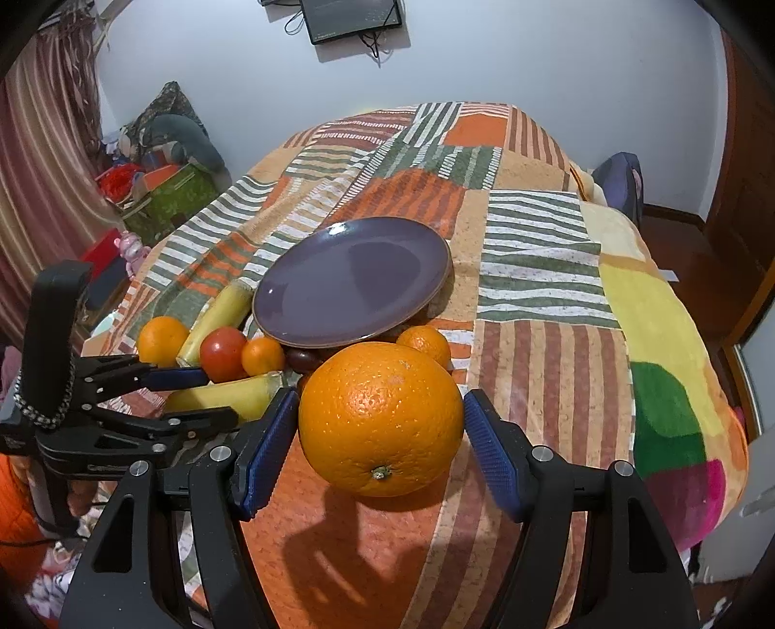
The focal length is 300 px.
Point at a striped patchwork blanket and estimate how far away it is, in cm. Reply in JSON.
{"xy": [555, 311], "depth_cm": 21.7}
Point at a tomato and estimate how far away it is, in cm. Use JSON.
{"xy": [222, 346], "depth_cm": 21.2}
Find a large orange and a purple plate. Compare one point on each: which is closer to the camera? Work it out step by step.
Large orange: pixel (380, 411), depth ≈ 9.3 cm
Purple plate: pixel (353, 280), depth ≈ 28.3 cm
Compare the depths: 9.3 < 28.3
Closer to the camera: large orange
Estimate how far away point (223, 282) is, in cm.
34.7
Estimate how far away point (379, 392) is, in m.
0.10
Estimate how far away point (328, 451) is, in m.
0.09
